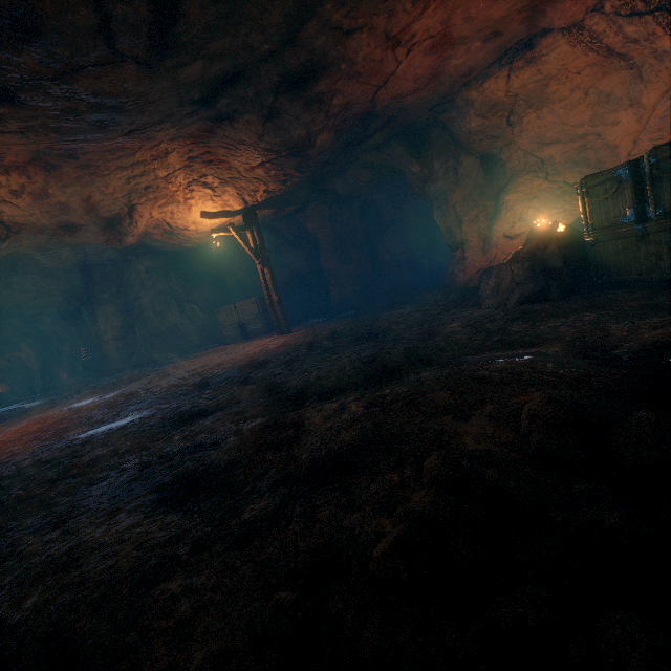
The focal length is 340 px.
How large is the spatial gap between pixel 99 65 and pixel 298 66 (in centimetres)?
304

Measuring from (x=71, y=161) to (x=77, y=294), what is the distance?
11.3 meters

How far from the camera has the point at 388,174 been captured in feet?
41.8

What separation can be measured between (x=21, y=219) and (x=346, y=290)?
36.0 ft

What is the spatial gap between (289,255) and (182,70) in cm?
1280

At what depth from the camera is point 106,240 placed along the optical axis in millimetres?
11398

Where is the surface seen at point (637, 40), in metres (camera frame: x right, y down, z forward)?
(5.63, -5.50, 6.25)

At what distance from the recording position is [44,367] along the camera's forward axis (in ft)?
71.6

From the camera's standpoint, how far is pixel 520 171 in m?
9.41

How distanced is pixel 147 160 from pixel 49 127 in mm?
3128

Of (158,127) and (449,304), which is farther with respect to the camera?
(449,304)

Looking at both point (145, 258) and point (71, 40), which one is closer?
point (71, 40)

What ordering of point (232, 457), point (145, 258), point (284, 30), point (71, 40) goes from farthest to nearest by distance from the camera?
point (145, 258), point (284, 30), point (71, 40), point (232, 457)

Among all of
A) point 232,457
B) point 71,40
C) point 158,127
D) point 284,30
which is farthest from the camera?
point 158,127

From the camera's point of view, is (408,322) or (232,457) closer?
(232,457)

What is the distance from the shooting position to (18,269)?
1349 cm

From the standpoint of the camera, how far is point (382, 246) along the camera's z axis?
1719 cm

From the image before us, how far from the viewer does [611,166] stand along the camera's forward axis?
8344 mm

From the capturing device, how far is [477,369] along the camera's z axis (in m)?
3.10

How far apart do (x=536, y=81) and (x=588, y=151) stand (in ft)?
7.95

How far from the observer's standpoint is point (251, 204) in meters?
11.5

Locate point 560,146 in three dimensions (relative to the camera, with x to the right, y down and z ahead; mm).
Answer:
(5865, -4936, 8750)

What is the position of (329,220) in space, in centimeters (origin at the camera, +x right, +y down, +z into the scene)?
(-26, -509, 1487)
